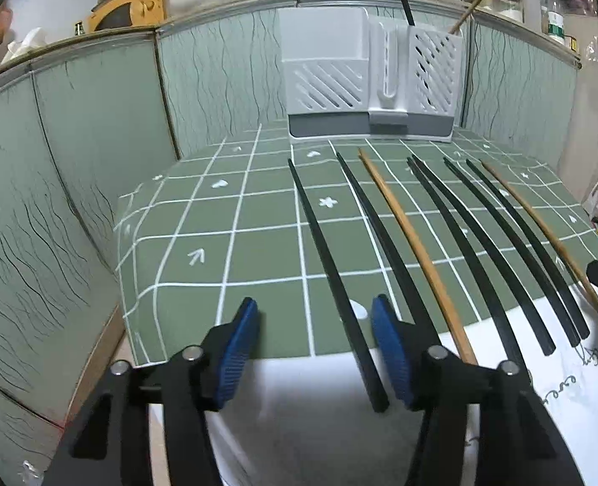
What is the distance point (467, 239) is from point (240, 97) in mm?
699

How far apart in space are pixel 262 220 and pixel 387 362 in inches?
5.41

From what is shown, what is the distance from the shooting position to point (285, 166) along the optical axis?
0.264 metres

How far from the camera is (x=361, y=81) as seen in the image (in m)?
0.262

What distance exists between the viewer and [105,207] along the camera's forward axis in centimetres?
52.7

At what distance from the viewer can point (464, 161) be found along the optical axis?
0.868 feet

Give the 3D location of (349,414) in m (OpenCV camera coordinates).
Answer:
(0.020, 0.073, 0.091)

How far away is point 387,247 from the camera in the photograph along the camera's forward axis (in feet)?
0.534

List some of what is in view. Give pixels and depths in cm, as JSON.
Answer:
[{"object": "white utensil holder", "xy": [369, 80], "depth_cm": 26.4}, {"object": "green checked tablecloth", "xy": [213, 257], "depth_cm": 16.9}]

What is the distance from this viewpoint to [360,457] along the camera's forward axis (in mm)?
75

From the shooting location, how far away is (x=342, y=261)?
0.160m

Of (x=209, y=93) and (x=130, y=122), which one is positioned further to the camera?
(x=209, y=93)

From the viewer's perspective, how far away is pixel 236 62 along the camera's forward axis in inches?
22.58

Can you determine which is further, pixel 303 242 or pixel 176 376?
pixel 303 242

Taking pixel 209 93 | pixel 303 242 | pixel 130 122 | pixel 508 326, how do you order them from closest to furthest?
pixel 508 326, pixel 303 242, pixel 130 122, pixel 209 93

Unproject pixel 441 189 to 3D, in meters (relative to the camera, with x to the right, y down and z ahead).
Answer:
(0.133, -0.050, 0.213)

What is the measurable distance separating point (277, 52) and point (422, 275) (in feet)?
2.190

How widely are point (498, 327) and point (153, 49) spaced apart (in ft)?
3.172
